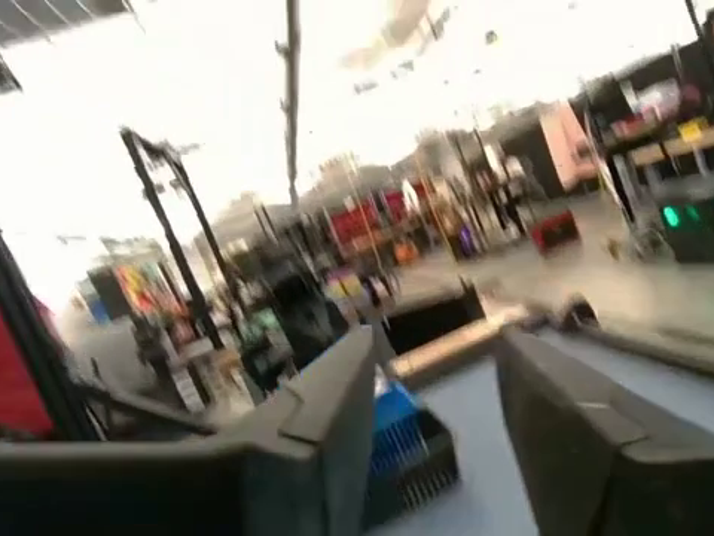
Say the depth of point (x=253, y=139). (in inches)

Its depth is about 160.1 inches.

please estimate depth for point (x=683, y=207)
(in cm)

I'd say 259.5 centimeters.

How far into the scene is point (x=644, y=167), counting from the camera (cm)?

It's about 317.8 centimeters away.

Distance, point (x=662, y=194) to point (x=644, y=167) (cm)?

I'd say 40.4 centimeters.

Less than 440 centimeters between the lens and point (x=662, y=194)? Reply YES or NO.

YES.

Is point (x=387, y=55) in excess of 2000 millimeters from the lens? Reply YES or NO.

YES.

